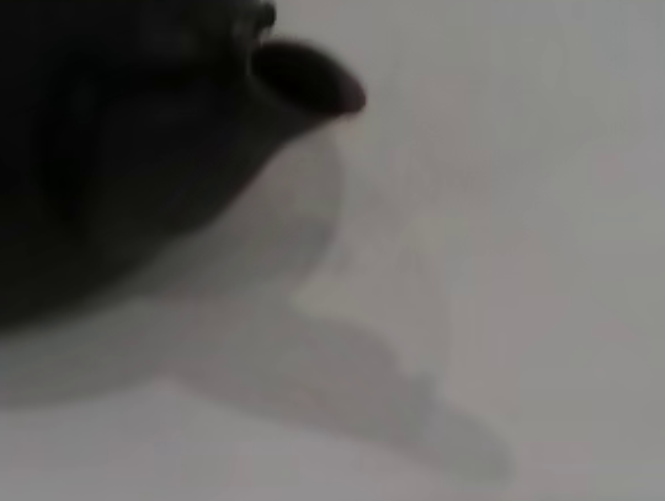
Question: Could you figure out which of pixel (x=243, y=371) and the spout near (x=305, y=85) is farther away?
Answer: Looking at pixel (x=243, y=371) and the spout near (x=305, y=85), the one further back is pixel (x=243, y=371).

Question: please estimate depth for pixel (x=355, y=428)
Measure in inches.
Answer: The distance from the camera to pixel (x=355, y=428) is 10.4 in.

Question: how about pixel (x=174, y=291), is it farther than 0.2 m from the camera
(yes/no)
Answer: yes

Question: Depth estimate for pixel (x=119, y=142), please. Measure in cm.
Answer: Along the camera's viewing axis, pixel (x=119, y=142) is 22.6 cm out.

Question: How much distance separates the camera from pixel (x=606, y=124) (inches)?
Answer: The estimated depth of pixel (x=606, y=124) from the camera is 13.1 in.

